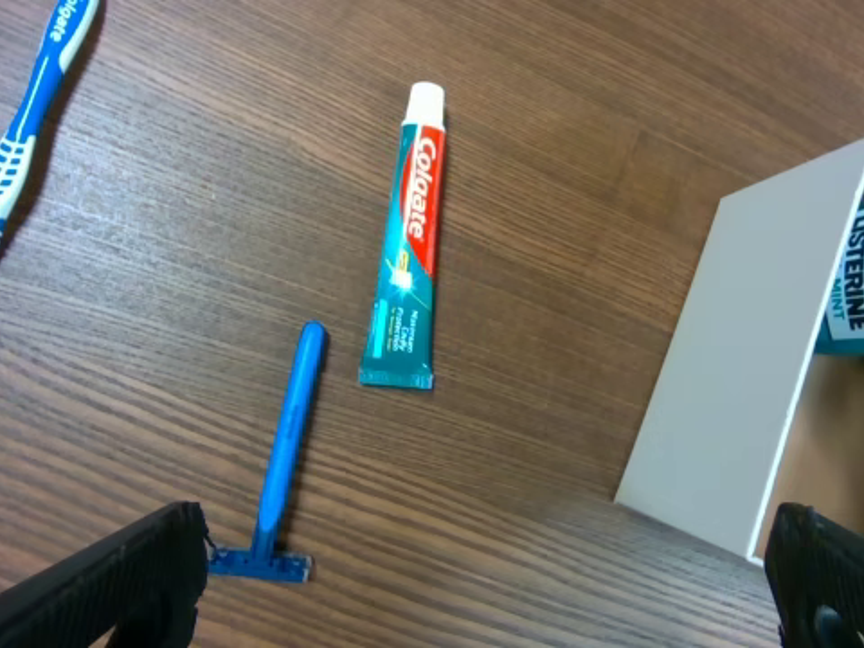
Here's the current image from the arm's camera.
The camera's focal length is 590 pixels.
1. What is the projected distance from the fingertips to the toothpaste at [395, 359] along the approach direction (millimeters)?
165
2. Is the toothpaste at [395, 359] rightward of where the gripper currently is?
no
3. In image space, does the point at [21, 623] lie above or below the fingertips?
below
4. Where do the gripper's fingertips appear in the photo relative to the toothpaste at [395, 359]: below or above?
below
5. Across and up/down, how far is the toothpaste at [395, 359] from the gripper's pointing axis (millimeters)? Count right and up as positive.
-43, -60
